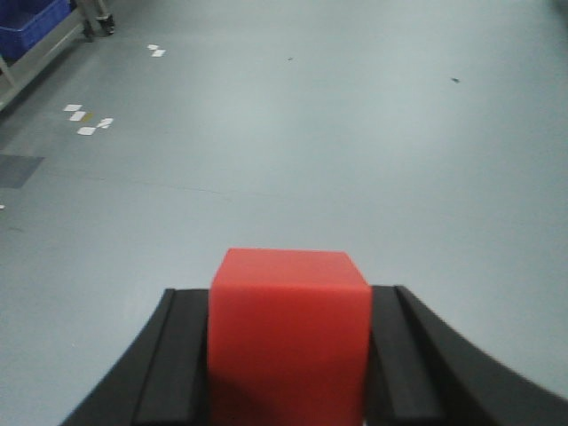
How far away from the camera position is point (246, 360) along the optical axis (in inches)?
3.89

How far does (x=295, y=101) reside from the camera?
5.794 ft

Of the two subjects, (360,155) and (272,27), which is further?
(272,27)

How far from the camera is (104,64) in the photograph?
218.1 centimetres

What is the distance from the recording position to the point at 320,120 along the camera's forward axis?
1.66 meters

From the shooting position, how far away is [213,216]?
139.1 cm

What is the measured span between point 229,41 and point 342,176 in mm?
1128

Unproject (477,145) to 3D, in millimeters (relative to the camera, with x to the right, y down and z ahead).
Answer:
(653, -177, 1461)

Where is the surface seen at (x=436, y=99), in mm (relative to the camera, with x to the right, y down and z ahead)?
(588, -375, 1659)

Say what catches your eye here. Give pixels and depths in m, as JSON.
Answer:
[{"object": "red block", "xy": [288, 333], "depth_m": 0.098}]

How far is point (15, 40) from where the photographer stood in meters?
1.92

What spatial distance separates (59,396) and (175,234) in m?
0.51

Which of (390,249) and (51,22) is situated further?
(51,22)

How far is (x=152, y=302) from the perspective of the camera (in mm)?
1207

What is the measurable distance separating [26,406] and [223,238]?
0.63 meters

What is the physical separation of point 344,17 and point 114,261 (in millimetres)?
1640

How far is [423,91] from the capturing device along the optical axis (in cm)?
170.3

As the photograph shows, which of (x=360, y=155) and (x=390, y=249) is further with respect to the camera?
(x=360, y=155)
